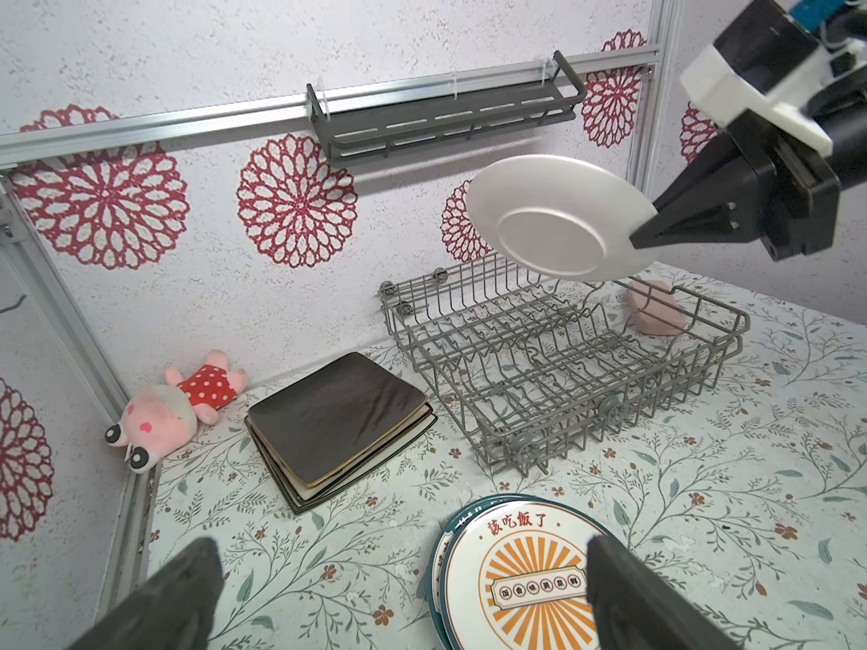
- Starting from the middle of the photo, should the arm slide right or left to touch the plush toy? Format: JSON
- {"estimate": "left"}
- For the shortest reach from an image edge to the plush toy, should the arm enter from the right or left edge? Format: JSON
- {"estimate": "left"}
